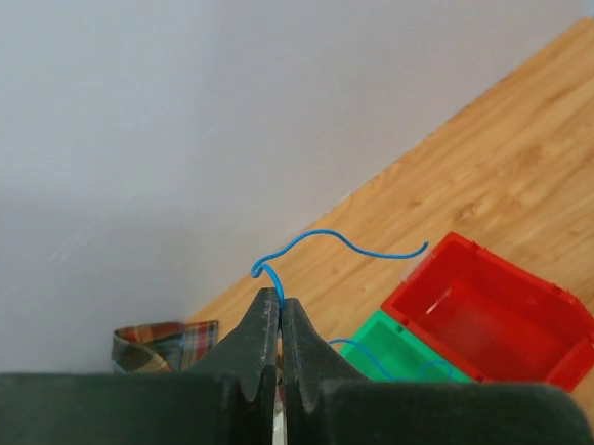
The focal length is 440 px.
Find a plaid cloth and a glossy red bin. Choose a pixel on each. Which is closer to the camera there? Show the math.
Plaid cloth: pixel (162, 347), depth ≈ 66.0 cm
Glossy red bin: pixel (515, 331), depth ≈ 48.0 cm
Depths: 48.0 < 66.0
Closer to the camera: glossy red bin
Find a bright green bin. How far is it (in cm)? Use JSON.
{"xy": [418, 355], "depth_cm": 46.1}
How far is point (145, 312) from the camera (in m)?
0.644
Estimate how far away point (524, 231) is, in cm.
53.6
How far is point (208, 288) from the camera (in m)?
0.674
